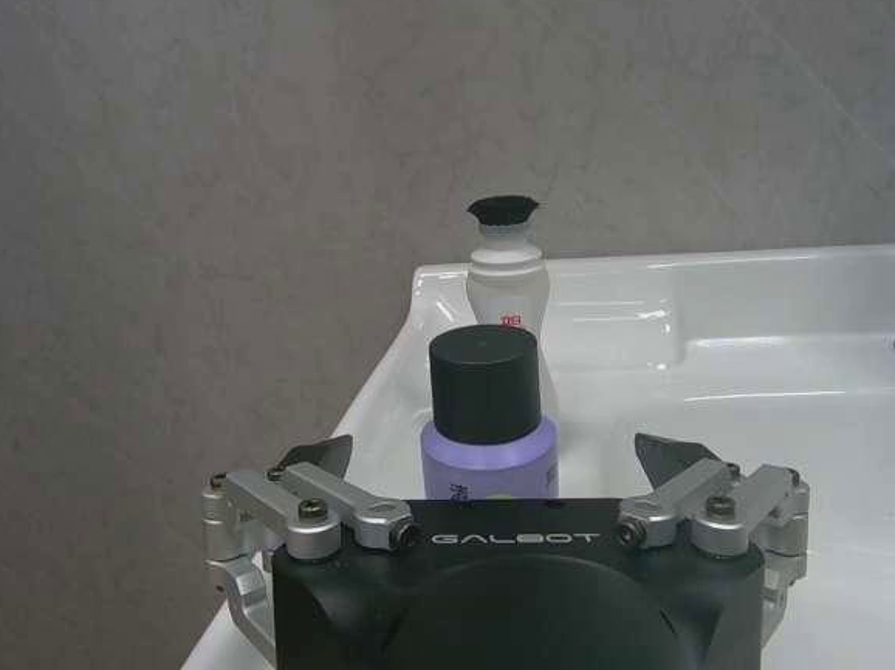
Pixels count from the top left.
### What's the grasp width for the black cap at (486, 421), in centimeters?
3.0 centimetres

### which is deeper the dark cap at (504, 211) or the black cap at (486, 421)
The dark cap

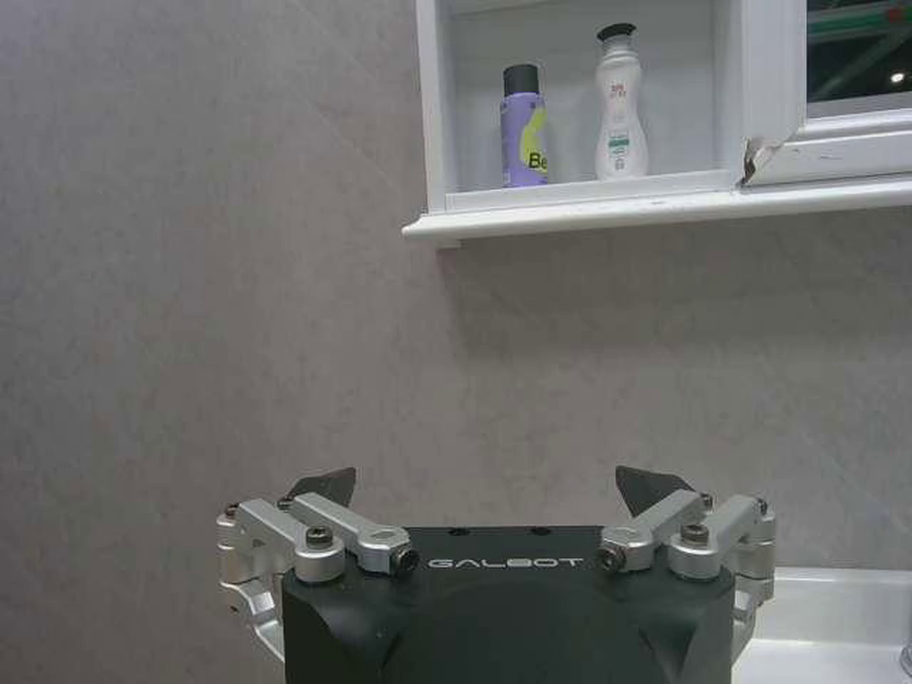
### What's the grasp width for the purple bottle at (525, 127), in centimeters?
4.2 centimetres

